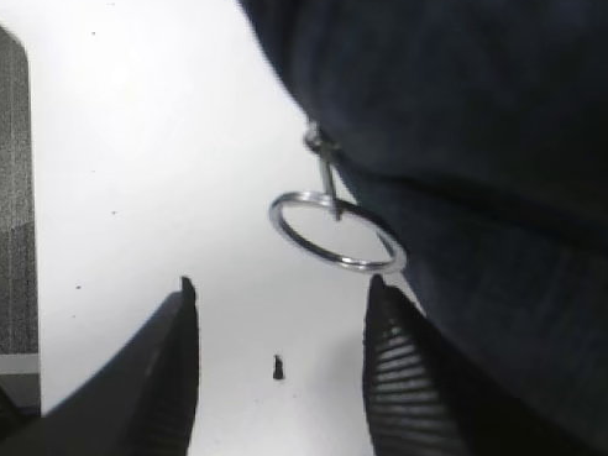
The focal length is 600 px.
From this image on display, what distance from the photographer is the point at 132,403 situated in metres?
0.079

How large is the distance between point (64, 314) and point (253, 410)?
0.080 meters

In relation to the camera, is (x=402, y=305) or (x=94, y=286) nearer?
(x=402, y=305)

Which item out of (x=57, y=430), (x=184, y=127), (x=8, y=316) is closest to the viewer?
(x=57, y=430)

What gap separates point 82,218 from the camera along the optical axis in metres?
0.231

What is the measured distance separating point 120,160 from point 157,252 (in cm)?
4.7

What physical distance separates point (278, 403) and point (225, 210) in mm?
71

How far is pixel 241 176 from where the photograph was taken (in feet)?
0.728

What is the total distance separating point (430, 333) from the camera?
0.323 feet

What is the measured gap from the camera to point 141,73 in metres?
0.258

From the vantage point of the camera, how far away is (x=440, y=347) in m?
0.094

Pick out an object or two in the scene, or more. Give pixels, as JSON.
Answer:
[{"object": "ring", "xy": [335, 234]}]

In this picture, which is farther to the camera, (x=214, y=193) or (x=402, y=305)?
(x=214, y=193)

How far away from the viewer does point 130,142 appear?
0.795ft

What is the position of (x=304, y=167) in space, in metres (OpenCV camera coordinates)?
(0.000, -0.022, 0.216)

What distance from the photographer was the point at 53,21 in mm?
286

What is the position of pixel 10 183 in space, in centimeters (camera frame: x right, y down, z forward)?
(-62.8, -9.5, 128.3)

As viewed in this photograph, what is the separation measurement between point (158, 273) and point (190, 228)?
0.065ft
